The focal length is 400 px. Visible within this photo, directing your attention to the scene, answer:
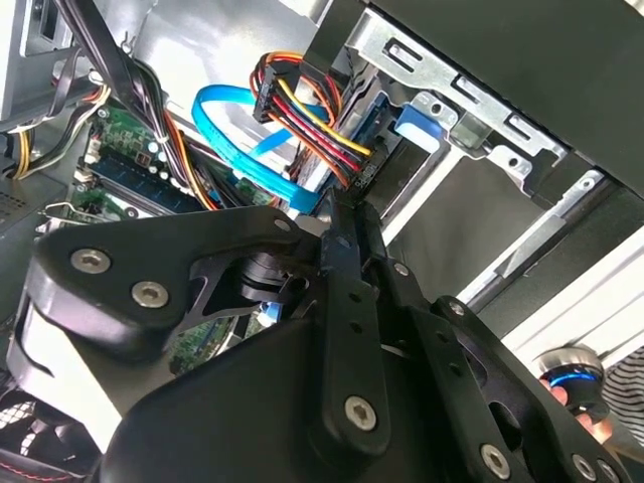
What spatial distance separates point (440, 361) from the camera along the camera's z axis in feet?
0.28

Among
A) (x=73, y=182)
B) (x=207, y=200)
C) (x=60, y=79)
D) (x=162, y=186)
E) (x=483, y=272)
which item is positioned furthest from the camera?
(x=73, y=182)

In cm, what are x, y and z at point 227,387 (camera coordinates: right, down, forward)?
(-1.6, 2.5, 6.7)

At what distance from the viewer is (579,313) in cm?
37.9

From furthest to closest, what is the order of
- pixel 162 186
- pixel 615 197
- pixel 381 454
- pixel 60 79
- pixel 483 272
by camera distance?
pixel 162 186 → pixel 60 79 → pixel 483 272 → pixel 615 197 → pixel 381 454

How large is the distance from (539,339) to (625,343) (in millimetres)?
84

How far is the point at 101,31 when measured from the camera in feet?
0.55

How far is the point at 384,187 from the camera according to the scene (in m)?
0.16

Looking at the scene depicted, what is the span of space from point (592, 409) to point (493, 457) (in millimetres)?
406

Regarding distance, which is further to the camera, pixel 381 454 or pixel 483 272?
pixel 483 272

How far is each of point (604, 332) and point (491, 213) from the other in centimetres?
28.3

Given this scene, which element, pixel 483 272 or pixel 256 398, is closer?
pixel 256 398

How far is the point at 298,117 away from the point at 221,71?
171mm

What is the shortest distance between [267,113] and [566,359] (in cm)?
39.7

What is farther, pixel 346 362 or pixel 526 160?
pixel 526 160

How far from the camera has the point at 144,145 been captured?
0.30 meters

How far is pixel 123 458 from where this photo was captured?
0.170 feet

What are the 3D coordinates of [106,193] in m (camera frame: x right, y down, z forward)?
(-0.180, -0.038, 0.332)

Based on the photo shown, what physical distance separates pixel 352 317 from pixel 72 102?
0.25 m

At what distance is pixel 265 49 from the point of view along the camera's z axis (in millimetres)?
280

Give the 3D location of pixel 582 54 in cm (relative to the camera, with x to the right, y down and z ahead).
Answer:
(7.5, -5.3, 11.3)

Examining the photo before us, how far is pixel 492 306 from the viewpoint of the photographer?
0.16m

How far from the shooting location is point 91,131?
0.30 meters
